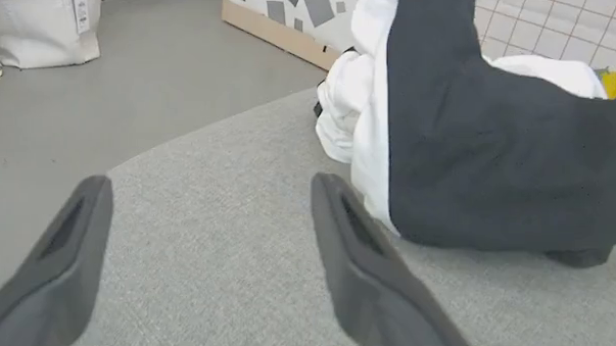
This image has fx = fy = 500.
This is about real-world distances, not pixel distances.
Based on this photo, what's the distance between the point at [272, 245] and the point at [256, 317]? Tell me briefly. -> I get 2.2 in.
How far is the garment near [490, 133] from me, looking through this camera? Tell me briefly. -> Estimated at 9.8 in.
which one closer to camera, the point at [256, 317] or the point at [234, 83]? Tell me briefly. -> The point at [256, 317] sits closer.
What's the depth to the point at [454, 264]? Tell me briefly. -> Close to 12.5 in.
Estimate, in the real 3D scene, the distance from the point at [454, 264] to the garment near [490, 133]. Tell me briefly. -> 3.8 in or so.
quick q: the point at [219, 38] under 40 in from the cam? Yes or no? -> No
